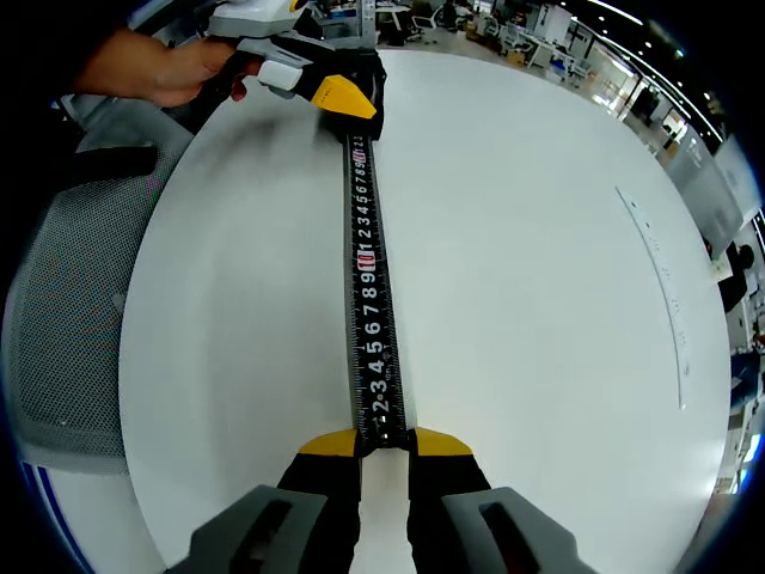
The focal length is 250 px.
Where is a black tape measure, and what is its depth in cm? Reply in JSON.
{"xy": [373, 349], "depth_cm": 12.1}
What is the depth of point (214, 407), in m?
0.127
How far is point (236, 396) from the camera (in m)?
0.131
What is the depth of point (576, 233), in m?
0.173
